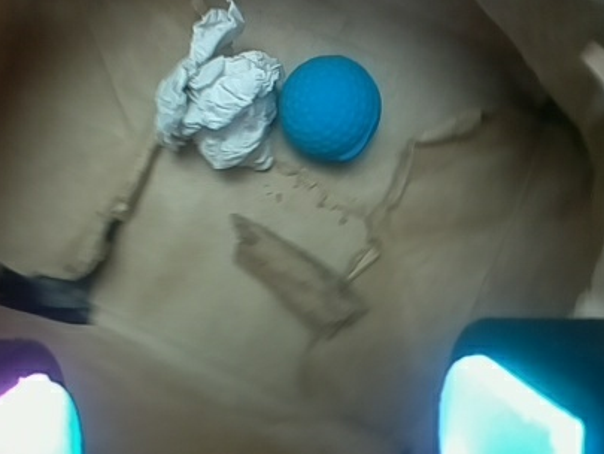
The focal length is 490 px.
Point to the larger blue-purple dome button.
Not in view.

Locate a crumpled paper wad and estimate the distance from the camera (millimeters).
<218, 108>, 172 mm

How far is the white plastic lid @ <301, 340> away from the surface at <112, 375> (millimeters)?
No white plastic lid in this image.

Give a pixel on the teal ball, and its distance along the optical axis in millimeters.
<330, 108>, 181 mm

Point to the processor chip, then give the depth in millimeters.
Not in the image.

